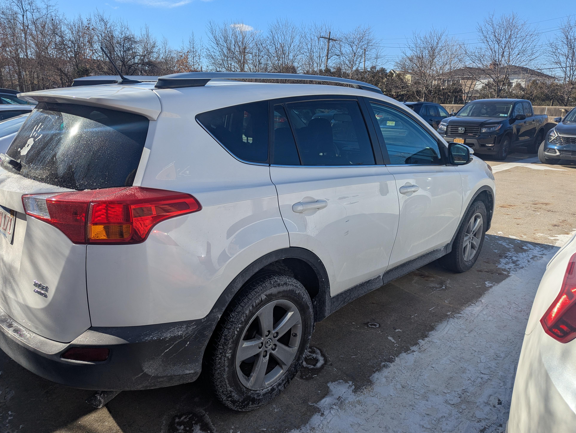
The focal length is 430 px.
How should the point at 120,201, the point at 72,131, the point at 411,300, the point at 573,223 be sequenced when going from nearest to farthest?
the point at 120,201 → the point at 72,131 → the point at 411,300 → the point at 573,223

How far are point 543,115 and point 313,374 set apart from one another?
56.2 ft

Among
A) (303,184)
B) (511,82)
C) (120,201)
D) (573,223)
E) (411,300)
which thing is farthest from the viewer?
(511,82)

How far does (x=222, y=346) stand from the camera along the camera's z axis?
212 centimetres

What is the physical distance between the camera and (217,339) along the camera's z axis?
2113 mm

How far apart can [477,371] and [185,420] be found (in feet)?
6.18

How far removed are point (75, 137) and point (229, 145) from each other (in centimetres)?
74

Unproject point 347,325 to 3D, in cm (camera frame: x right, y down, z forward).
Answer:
(47, 87, 342)

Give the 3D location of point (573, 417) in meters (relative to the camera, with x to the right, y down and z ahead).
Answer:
(0.88, 0.62, 1.33)

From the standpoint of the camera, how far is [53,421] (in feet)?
7.46

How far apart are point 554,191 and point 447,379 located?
7911 millimetres

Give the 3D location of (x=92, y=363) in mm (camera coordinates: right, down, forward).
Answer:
(-835, 632, 1829)

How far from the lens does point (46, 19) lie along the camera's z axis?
25.1 m

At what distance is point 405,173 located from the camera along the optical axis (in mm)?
3294

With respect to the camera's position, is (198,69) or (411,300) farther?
(198,69)

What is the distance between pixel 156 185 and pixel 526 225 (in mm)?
6112

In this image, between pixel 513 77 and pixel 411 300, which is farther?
pixel 513 77

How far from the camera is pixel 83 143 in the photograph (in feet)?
6.58

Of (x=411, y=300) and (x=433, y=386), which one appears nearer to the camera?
(x=433, y=386)

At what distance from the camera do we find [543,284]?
2000 millimetres

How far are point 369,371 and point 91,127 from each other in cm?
220

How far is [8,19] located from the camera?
950 inches

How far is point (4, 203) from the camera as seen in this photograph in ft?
6.87
